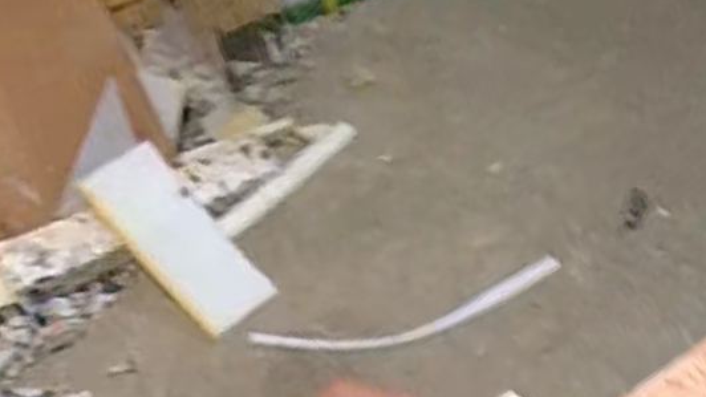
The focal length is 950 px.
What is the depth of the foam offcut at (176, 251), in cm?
99.2
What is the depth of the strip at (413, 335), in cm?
93.6
